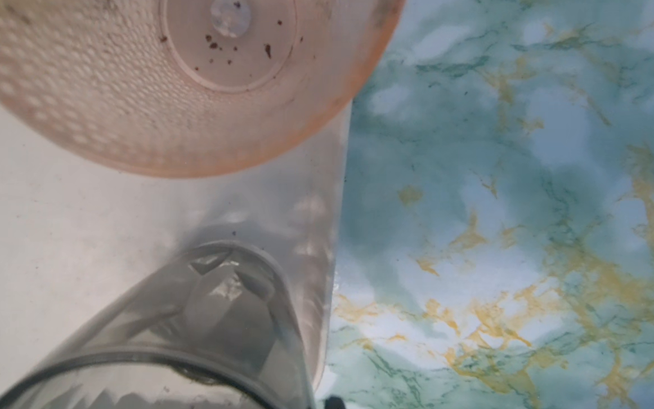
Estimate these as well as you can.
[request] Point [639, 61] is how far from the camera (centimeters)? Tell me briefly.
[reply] In camera coordinates, point [639, 61] has a depth of 15.5 centimeters.
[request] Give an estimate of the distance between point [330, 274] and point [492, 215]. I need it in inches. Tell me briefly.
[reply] Straight-line distance, point [330, 274] to point [492, 215]: 2.8 inches.
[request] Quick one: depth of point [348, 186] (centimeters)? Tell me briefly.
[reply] The depth of point [348, 186] is 14.9 centimeters.
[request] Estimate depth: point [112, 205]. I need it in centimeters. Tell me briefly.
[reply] In camera coordinates, point [112, 205] has a depth of 13.4 centimeters.
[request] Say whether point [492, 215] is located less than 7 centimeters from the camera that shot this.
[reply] no
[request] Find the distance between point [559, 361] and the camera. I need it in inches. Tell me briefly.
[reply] The camera is separated from point [559, 361] by 7.2 inches.
